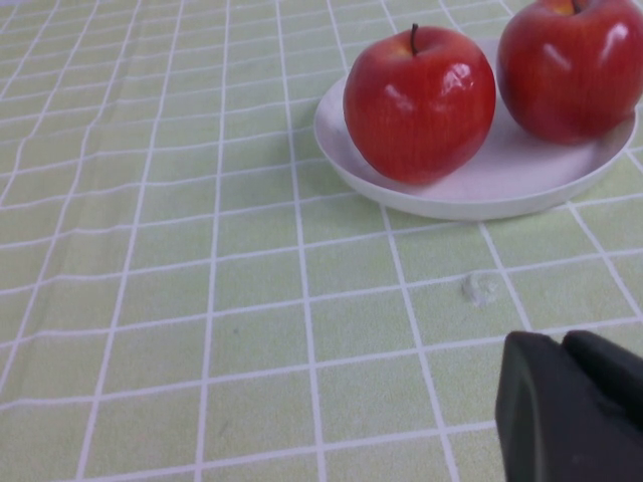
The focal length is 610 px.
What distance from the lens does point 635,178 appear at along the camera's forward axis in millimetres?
336

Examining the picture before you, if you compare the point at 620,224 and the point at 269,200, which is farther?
the point at 269,200

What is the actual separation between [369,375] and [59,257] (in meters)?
0.194

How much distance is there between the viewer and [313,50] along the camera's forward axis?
503 mm

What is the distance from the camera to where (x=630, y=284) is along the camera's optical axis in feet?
0.927

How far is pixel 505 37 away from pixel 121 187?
24.8 centimetres

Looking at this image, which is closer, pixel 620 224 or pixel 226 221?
pixel 620 224

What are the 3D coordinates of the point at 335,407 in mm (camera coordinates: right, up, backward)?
(7, -64, -255)

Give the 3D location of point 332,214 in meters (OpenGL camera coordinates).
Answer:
(0.008, 0.023, -0.346)

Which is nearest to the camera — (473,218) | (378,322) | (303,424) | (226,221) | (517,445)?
(517,445)

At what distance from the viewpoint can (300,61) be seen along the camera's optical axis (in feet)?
1.608

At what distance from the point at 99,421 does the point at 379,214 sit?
0.177 metres

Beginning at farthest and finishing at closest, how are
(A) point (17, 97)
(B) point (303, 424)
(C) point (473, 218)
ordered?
(A) point (17, 97), (C) point (473, 218), (B) point (303, 424)

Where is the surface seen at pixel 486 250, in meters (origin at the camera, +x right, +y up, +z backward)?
(0.085, 0.002, -0.310)

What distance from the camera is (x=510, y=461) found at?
106 mm

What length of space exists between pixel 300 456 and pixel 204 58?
0.381 m

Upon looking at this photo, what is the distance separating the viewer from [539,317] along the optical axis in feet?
0.903

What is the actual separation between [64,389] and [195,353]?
60 millimetres

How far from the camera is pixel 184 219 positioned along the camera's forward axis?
359mm

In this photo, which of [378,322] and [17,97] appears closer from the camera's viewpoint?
[378,322]

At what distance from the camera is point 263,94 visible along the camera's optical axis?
45.9 cm

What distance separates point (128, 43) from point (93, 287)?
0.318m

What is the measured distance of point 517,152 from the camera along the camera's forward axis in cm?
36.2
